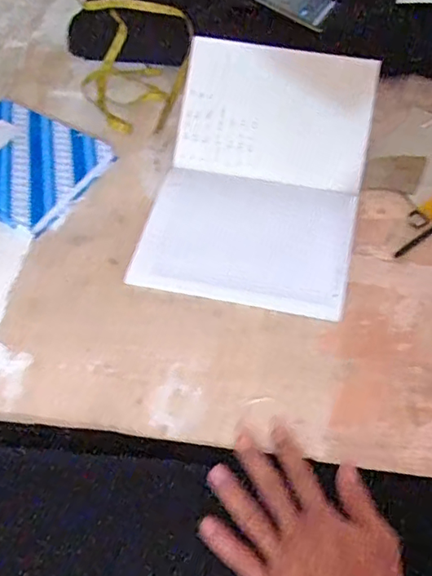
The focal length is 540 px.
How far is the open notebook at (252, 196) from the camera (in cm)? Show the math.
Edges: (274, 47), (232, 304)
Actual size ≈ 31.8 cm
Size in the image = √((274 - 232)² + (304 - 47)²) = 260 px
Distance from the camera = focal length · actual size / size in the image = 540 · 31.8 / 260 = 66.0 cm
